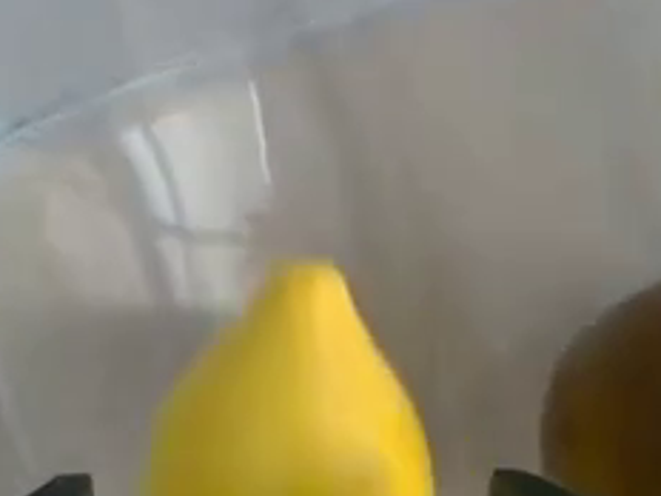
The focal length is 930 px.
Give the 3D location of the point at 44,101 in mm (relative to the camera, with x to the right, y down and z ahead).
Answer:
(-52, -27, 166)

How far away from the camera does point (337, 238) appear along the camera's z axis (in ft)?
0.546

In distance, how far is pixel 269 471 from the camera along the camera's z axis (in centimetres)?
12.1

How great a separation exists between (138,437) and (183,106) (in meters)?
0.061

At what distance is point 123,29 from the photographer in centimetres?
16.6

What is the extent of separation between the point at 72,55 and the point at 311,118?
0.044 metres

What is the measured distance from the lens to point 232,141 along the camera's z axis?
0.545ft

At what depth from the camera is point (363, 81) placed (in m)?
0.166

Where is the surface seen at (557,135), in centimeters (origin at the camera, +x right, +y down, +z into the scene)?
(3.8, -1.9, 16.7)

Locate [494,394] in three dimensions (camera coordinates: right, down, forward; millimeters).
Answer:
(29, 26, 167)

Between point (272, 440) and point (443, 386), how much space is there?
53mm

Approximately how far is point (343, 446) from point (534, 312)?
0.191 feet

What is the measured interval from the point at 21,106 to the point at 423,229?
76 millimetres

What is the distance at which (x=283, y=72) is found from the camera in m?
0.166

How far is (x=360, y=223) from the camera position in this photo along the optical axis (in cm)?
16.6

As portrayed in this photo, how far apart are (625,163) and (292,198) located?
0.057 meters

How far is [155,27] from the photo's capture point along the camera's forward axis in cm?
16.6

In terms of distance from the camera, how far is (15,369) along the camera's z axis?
0.166m
